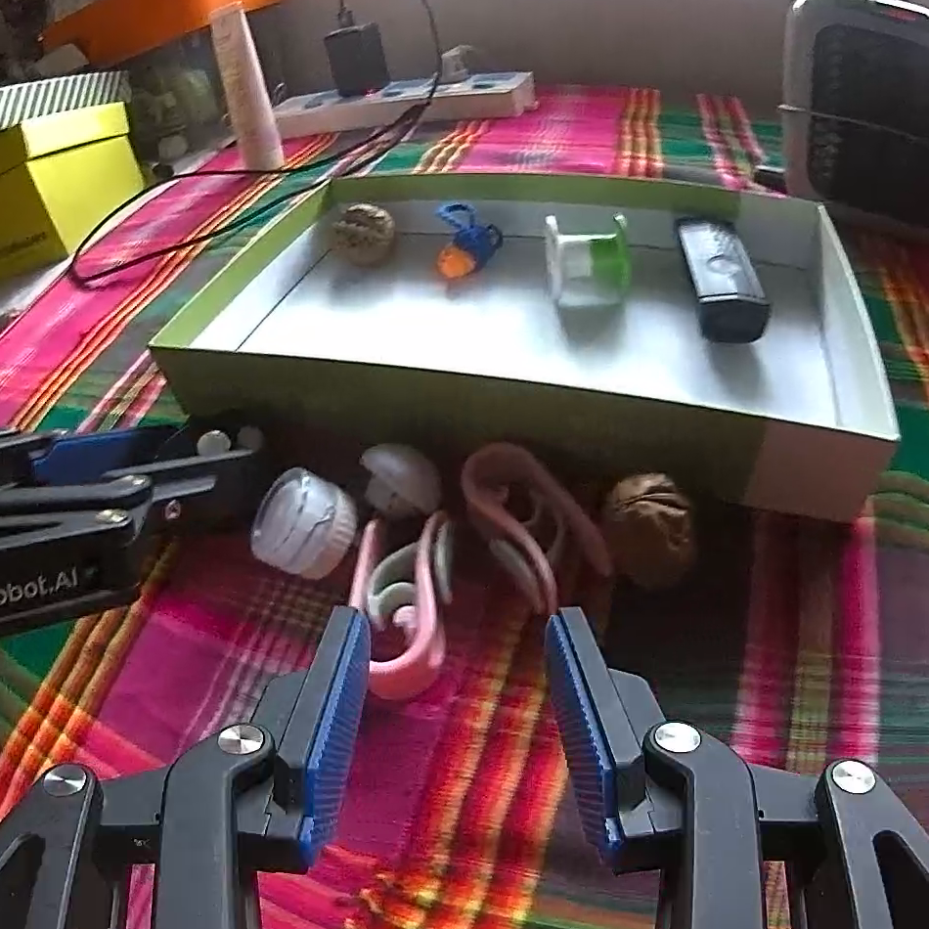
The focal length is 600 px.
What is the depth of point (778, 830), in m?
0.061
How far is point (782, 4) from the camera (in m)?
0.388
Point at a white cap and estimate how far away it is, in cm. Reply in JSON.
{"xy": [305, 537], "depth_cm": 15.1}
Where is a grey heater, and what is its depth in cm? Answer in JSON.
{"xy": [887, 114], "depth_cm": 19.5}
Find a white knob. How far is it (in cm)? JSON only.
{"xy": [398, 480], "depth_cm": 15.8}
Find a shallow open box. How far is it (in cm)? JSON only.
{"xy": [861, 366], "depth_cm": 15.3}
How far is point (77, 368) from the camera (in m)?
0.274
